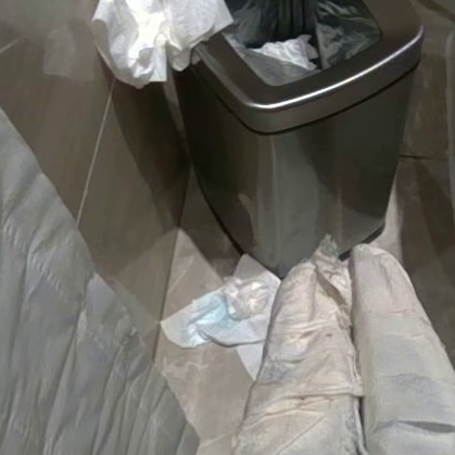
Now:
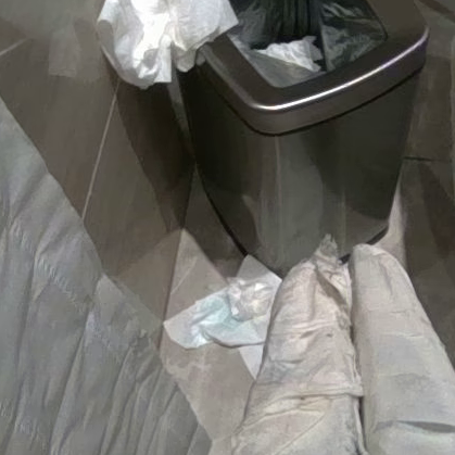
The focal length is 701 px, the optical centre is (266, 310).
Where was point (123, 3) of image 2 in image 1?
[117, 3]
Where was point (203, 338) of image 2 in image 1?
[200, 337]
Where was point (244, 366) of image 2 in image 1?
[242, 365]
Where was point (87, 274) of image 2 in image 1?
[79, 272]
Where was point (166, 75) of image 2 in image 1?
[161, 74]
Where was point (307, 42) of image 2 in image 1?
[303, 41]
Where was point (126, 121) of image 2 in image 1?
[121, 120]
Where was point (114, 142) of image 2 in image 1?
[110, 142]
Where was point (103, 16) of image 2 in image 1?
[98, 16]
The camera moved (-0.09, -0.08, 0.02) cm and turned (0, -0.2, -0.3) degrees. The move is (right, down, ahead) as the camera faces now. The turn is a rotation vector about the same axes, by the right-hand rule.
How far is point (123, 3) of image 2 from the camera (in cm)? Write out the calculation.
Same point in image 1: (117, 3)
Lens distortion: small
Corrected for the turn = (117, 3) rotated by (0, 0.2, 0.3) degrees = (121, 2)
Disparity in x = 121 - 123 = -2 px, too small to triangulate
Estimated depth ≈ 56.1 cm
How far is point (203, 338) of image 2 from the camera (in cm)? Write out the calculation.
Same point in image 1: (200, 337)
Lens distortion: small
Corrected for the turn = (200, 337) rotated by (0, 0.2, 0.3) degrees = (202, 337)
Disparity in x = 202 - 203 = -1 px, too small to triangulate
Estimated depth ≈ 81.9 cm
